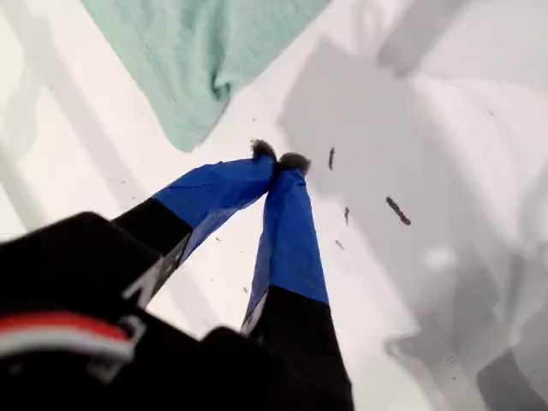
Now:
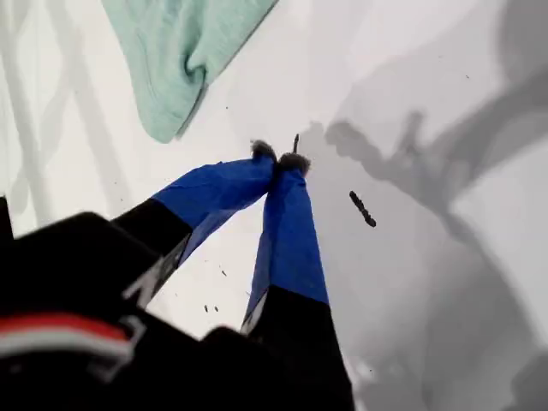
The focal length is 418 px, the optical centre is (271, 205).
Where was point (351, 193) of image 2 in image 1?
[388, 198]
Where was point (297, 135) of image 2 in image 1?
[332, 149]
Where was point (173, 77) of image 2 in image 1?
[200, 95]
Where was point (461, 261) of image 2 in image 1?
[490, 251]
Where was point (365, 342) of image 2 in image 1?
[405, 316]
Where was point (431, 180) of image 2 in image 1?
[462, 187]
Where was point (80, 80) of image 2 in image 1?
[73, 84]
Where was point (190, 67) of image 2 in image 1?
[217, 85]
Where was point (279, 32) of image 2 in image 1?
[307, 54]
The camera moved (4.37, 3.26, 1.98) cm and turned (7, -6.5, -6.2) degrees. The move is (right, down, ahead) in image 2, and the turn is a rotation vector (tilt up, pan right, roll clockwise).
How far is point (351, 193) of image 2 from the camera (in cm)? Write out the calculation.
Match in image 1: (388, 198)
Lens distortion: small
With the camera's turn undone = (388, 198) rotated by (-7, 6.5, 6.2) degrees = (439, 266)
Disparity in x = 439 - 351 = 88 px
Pixels from centre = 439 - 271 = 168 px
Depth = (focal length * move right - pixels from centre * move ahead) / disparity = (418 * 4.37 - 168 * 1.98) / 88 = (1826.66 - 332.64) / 88 = 1494.02 / 88 = 17.0 cm
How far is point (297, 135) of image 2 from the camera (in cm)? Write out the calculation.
Match in image 1: (332, 149)
Lens distortion: small
With the camera's turn undone = (332, 149) rotated by (-7, 6.5, 6.2) degrees = (384, 209)
Disparity in x = 384 - 297 = 87 px
Pixels from centre = 384 - 271 = 113 px
Depth = (focal length * move right - pixels from centre * move ahead) / disparity = (418 * 4.37 - 113 * 1.98) / 87 = (1826.66 - 223.74) / 87 = 1602.92 / 87 = 18.4 cm
